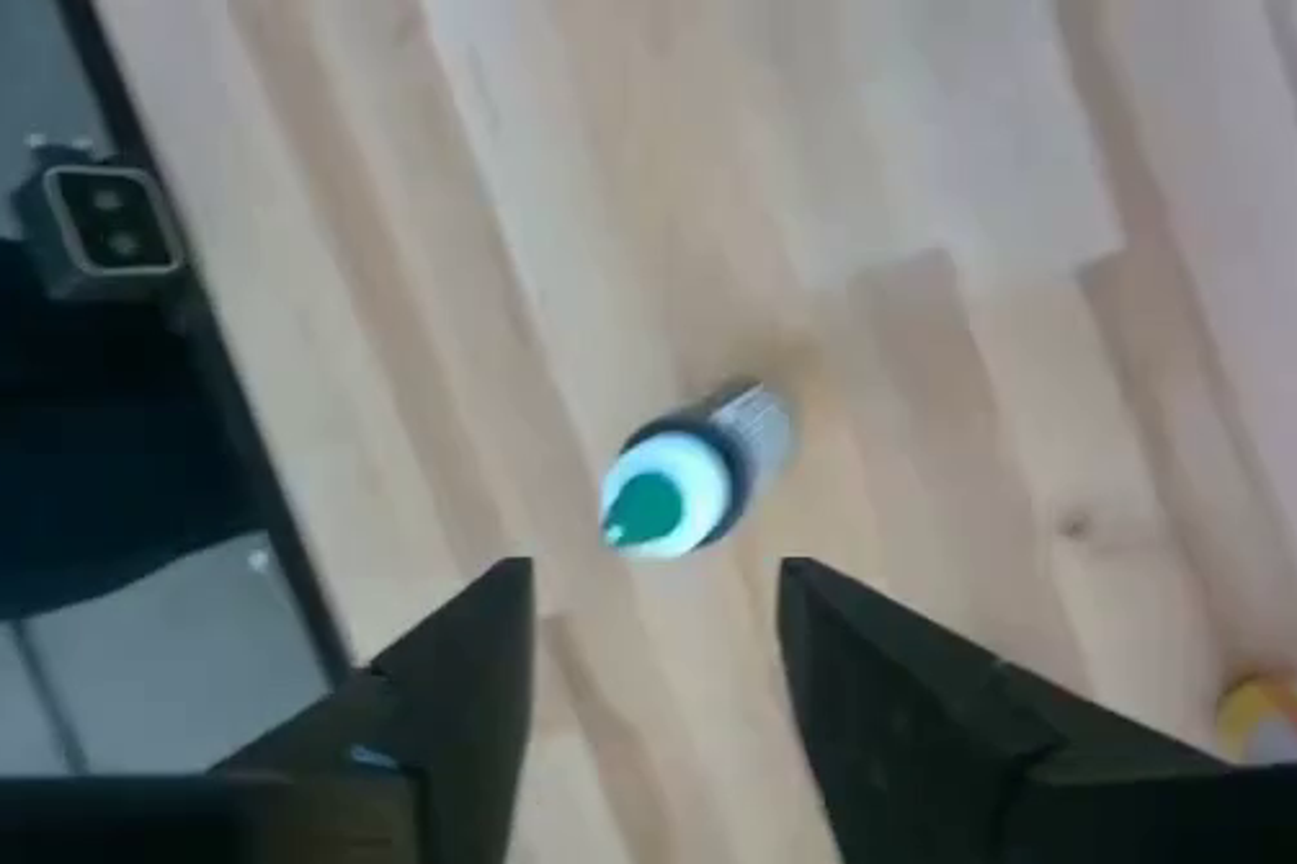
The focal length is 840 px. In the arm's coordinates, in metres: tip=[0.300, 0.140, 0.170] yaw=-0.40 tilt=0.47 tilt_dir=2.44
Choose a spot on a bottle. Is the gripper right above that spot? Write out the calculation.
Bottle: pixel (705, 460)
Spot straight below the gripper: (876, 411)
Gap right in the picture ≈ -0.026 m
Gap up in the picture ≈ -0.001 m
Picture right, in the arm's axes = (cos(yaw), sin(yaw)) = (cos(-0.40), sin(-0.40)) = (0.921, -0.389)
Picture up, in the arm's axes = (-sin(yaw), cos(yaw)) = (0.389, 0.921)
Move = gap right · picture right + gap up · picture up = -0.026 · (0.921, -0.389) + (-0.001) · (0.389, 0.921) = (-0.024, 0.009) m
Target = tip + move = (0.300, 0.140) + (-0.024, 0.009) = (0.276, 0.149) m
Length of the move = √((-0.024)² + 0.009²) = 0.026 m
Lined up (within 0.02 m)? 0.026 ≥ 0.02, so no
